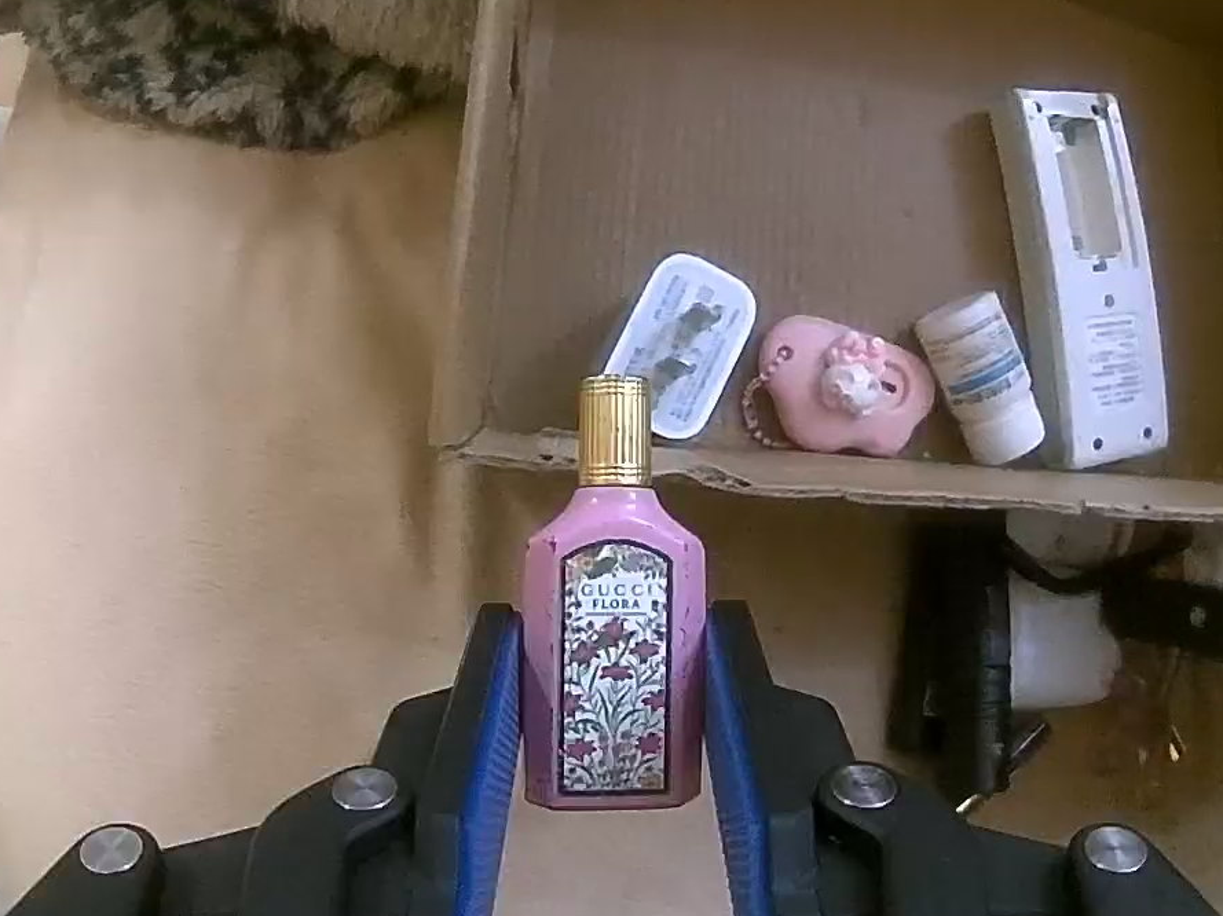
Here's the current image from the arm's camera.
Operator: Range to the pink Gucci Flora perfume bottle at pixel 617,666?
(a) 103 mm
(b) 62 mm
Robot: a
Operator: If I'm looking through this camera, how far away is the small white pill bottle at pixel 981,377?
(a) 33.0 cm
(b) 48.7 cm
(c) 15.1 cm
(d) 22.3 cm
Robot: d
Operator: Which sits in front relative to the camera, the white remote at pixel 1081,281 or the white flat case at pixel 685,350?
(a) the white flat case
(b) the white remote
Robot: a
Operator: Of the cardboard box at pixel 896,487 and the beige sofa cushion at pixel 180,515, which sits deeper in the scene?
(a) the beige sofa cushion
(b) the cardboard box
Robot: a
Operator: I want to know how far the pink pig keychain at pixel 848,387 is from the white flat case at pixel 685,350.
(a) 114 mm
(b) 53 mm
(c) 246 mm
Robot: b
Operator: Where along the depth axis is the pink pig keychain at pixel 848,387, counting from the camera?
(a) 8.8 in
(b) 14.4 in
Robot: a
